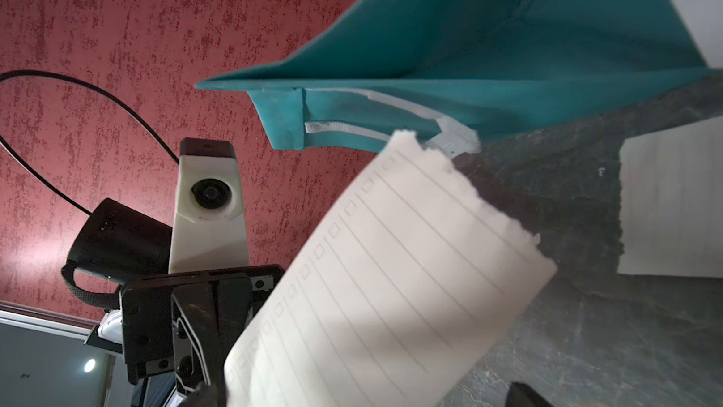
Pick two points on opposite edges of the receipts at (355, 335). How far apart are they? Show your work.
Actual span: about 7.1 cm
Edge pixels: (284, 274), (435, 405)
Apparent span = sqrt((435 - 284)^2 + (405 - 274)^2) = 200 px
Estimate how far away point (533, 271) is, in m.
0.078
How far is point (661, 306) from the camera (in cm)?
14.5
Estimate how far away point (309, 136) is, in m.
0.299
